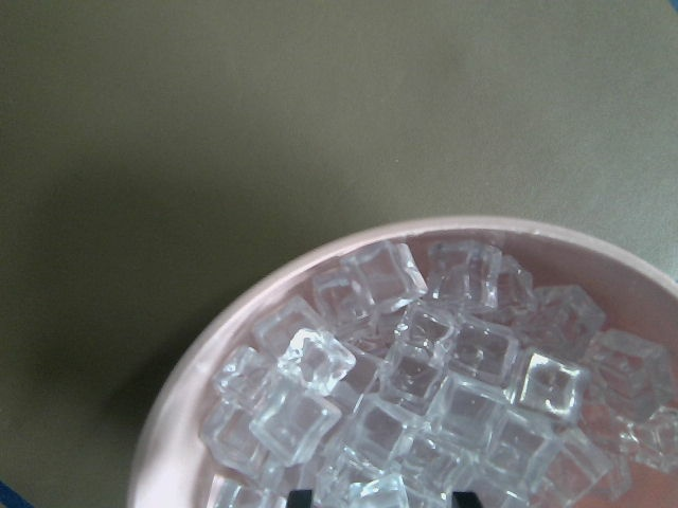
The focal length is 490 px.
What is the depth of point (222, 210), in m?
0.231
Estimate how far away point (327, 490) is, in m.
0.189
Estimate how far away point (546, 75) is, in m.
0.223
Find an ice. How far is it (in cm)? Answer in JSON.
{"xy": [316, 359], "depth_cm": 17.7}
